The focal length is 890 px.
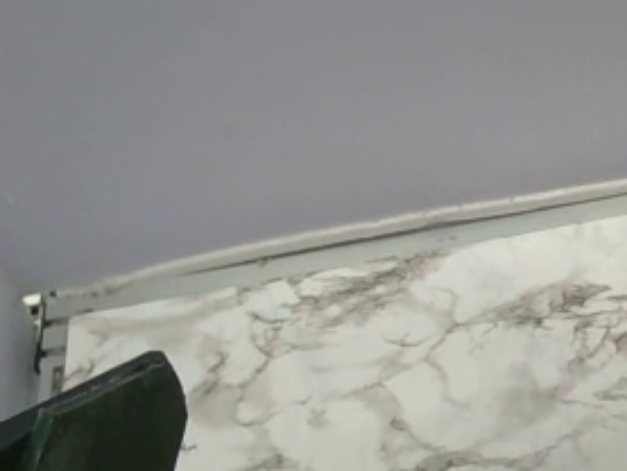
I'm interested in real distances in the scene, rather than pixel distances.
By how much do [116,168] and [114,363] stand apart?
15.2 centimetres

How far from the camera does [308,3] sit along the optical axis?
61.4 centimetres

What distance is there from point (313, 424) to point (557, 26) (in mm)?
345

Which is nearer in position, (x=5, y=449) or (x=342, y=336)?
(x=5, y=449)

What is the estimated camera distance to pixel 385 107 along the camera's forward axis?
2.250 ft

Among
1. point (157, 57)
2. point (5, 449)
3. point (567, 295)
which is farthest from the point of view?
point (567, 295)

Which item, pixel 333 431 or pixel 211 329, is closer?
pixel 333 431

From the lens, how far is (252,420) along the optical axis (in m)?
0.677

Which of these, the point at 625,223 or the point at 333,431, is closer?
the point at 333,431

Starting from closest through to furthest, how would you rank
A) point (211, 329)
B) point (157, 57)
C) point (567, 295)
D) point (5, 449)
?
1. point (5, 449)
2. point (157, 57)
3. point (567, 295)
4. point (211, 329)

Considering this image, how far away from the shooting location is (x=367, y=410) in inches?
26.04

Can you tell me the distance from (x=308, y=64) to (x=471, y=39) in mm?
119

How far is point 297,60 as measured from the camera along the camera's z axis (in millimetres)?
648

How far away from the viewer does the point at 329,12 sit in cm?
62.0

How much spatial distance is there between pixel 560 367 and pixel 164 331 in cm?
31.8

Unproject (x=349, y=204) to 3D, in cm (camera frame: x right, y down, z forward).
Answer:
(3.3, -2.6, 76.4)

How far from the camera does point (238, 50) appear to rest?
2.103ft

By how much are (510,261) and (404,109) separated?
15.5 cm

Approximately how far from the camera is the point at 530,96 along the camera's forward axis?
686 mm

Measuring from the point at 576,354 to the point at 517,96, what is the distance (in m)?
0.207

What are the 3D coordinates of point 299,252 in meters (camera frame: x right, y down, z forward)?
(-0.009, 0.015, 0.774)

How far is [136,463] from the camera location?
136 millimetres

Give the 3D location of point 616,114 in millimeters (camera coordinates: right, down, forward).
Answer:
(250, -101, 706)
